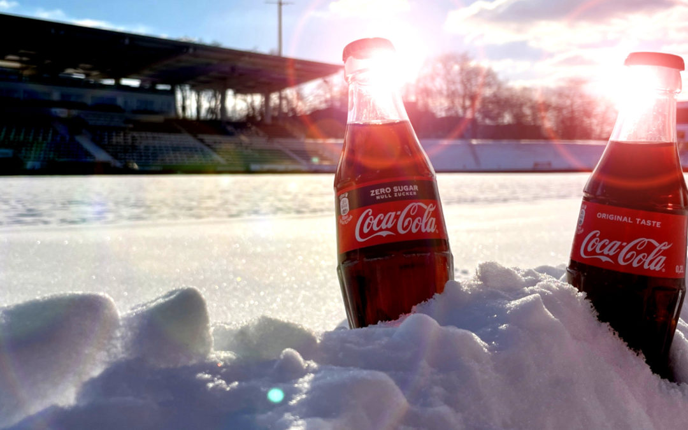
Tell me how far into the scene the red bottle cap at x=655, y=60 sits, measured from the camera. Measure in cm.
41.7
Depth to the bottle label at x=388, y=213, please. Measure in cm.
41.9
Work out whether the surface at x=5, y=336 or the surface at x=419, y=240 is the more distant one.
surface at x=419, y=240
In this image, which is closer: the surface at x=197, y=329 or the surface at x=478, y=291?
surface at x=197, y=329
depth from camera for the glass coca-cola bottle at x=386, y=197
Measure in cm.
42.1
